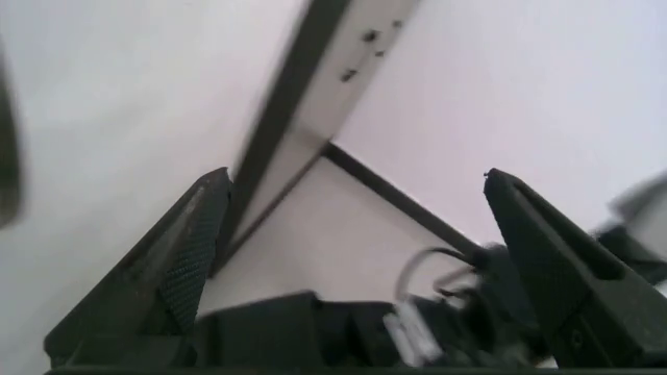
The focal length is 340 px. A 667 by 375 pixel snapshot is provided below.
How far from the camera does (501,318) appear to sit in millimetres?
232
